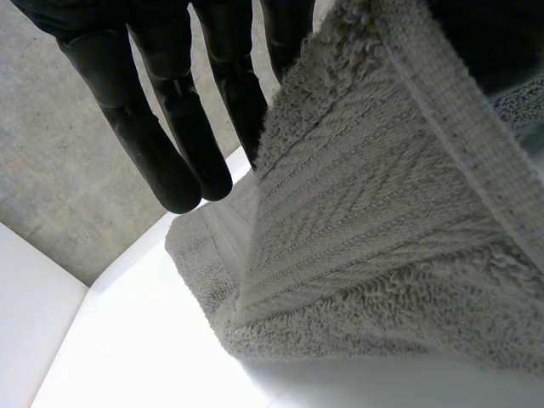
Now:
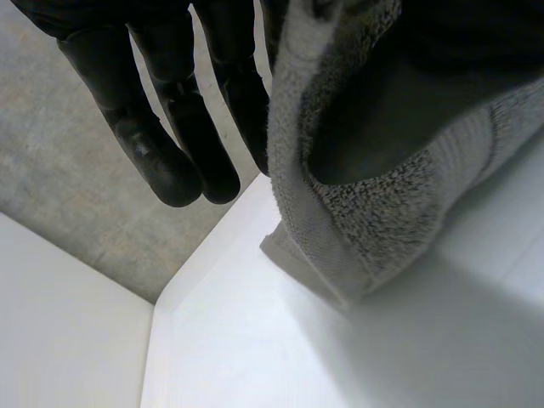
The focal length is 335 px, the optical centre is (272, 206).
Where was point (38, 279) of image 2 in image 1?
out of view
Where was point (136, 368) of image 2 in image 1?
[46, 352]
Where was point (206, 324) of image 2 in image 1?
[122, 310]
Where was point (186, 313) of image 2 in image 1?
[111, 297]
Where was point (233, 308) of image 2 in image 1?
[149, 295]
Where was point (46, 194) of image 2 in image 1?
out of view
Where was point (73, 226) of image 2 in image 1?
[9, 192]
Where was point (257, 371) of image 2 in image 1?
[145, 364]
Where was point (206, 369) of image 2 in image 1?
[104, 358]
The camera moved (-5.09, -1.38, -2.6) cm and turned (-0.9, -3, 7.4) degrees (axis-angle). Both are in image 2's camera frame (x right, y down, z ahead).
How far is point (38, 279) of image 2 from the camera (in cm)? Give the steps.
Same point in image 1: out of view, so can't triangulate
Estimated depth: about 49.6 cm
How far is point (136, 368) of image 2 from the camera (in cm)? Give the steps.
Same point in image 1: (46, 352)
Lens distortion: small
With the camera's turn undone = (46, 352) rotated by (0.9, 3, -7.4) degrees = (91, 367)
Parallax in x = 91 - 136 = -45 px
Pixels from centre = 91 - 272 = -181 px
Depth = (focal length * move right - pixels from centre * move ahead) / parallax = (335 * (-5.09) - (-181) * (-2.6)) / (-45) = (-1705.15 - 470.6) / (-45) = -2175.75 / (-45) = 48.4 cm
